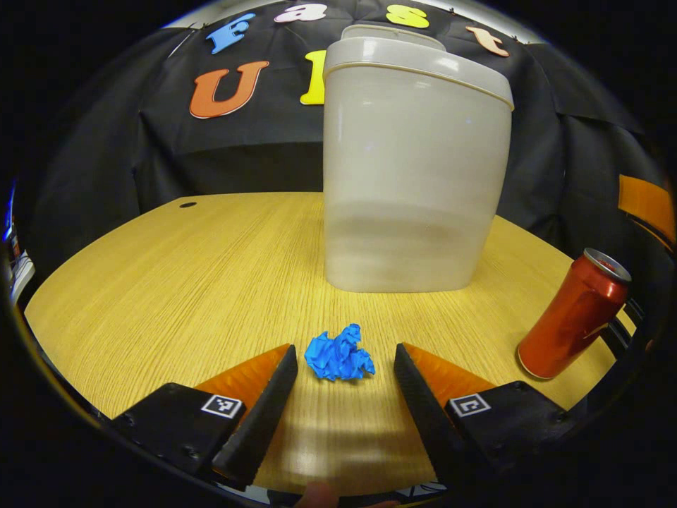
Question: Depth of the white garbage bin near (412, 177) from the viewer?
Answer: 164 mm.

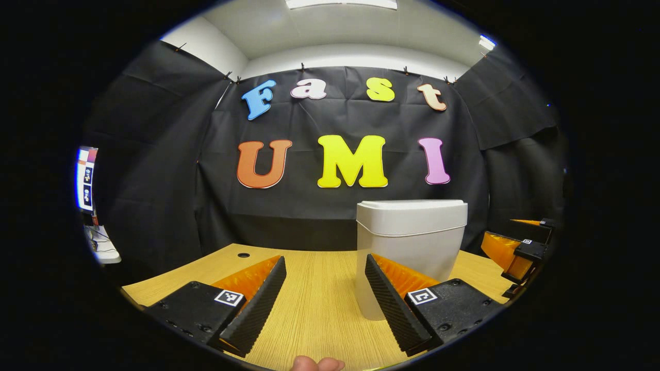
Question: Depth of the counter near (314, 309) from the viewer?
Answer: 270 mm.

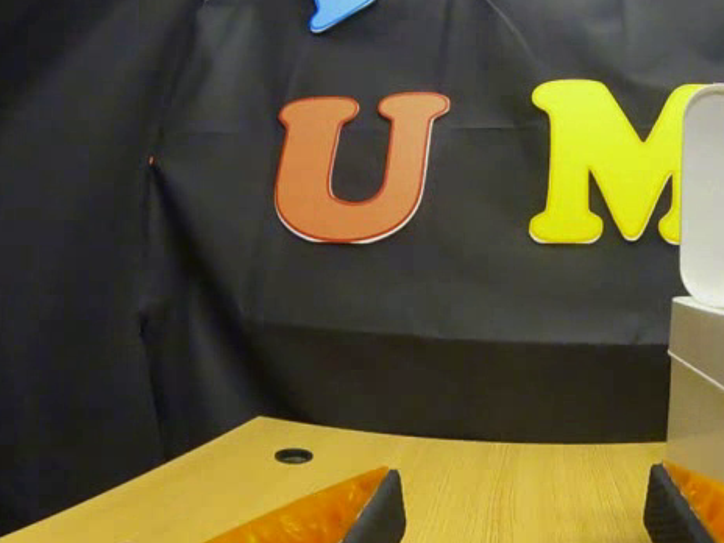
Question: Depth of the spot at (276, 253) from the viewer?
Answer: 768 mm.

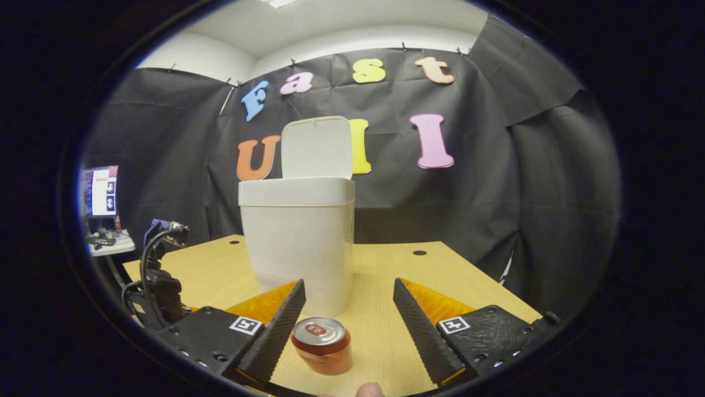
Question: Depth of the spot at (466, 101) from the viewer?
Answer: 646 mm.

